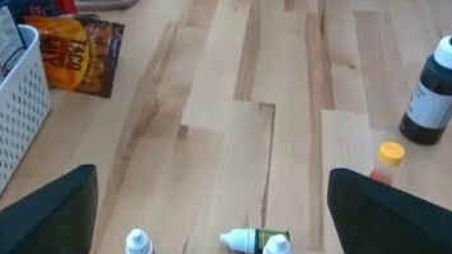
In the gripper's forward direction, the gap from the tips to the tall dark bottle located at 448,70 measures two hundred eleven millimetres.
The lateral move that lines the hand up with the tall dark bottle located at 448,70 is one hundred ninety-seven millimetres right.
